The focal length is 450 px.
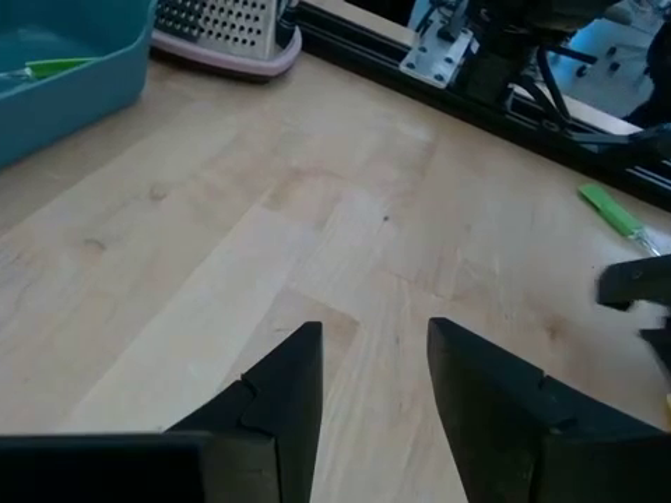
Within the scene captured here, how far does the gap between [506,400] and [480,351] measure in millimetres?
18

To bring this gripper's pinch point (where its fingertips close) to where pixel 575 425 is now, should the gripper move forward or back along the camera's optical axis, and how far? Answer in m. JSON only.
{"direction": "back", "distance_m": 0.051}

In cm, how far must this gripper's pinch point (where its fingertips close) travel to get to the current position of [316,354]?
2.5

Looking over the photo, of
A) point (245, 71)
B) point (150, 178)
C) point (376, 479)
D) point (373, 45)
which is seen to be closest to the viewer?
point (376, 479)

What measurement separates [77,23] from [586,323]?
43.0 centimetres

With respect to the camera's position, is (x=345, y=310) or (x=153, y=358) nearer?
(x=153, y=358)

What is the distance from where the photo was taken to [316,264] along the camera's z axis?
0.276 metres

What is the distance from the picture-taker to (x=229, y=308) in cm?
24.0

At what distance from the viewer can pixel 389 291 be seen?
0.909 feet

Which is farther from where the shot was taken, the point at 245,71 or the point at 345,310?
the point at 245,71

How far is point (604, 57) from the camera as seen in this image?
353.1 centimetres

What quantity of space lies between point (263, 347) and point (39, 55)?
0.298 meters

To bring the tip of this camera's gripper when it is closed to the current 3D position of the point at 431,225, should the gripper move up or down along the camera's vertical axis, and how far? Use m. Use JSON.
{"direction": "up", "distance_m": 0.039}

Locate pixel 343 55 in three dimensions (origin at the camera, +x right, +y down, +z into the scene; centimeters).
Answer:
(0.8, -19.9, 46.0)

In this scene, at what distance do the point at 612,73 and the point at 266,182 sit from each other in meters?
4.029

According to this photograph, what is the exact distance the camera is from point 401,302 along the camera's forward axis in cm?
27.3

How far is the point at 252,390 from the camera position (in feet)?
0.230

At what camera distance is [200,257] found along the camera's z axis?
258mm

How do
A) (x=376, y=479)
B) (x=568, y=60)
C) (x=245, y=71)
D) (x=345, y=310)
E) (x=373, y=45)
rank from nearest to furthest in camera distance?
(x=376, y=479) → (x=345, y=310) → (x=245, y=71) → (x=373, y=45) → (x=568, y=60)

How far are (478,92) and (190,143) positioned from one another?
28.5cm

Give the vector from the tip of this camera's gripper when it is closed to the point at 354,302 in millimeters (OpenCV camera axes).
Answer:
(2, 10, 155)

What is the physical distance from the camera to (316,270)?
0.274 meters

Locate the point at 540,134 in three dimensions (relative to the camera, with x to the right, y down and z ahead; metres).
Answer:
(0.197, -0.112, 0.438)

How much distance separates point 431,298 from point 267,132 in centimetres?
18.4

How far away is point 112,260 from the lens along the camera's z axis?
241 mm

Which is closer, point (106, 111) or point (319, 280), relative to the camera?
point (319, 280)

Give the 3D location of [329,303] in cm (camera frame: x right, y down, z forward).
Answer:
(-0.4, 3.0, 25.9)
